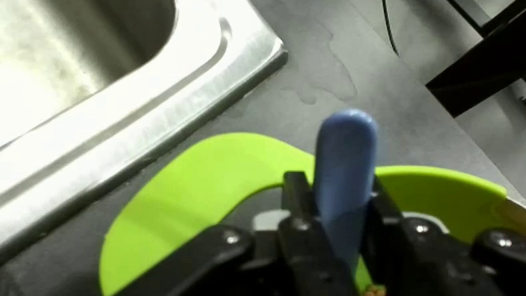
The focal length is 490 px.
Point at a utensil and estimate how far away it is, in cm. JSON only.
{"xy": [345, 182], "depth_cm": 14.8}
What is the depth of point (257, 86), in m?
0.28
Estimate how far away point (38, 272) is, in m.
0.22
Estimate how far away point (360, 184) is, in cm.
14.8
